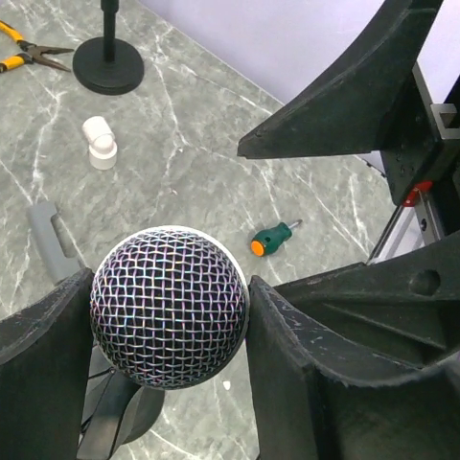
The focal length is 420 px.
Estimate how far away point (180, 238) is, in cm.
13.1
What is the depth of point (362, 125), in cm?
21.2
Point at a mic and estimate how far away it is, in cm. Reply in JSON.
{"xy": [168, 287], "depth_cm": 11.8}
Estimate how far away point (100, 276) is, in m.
0.125
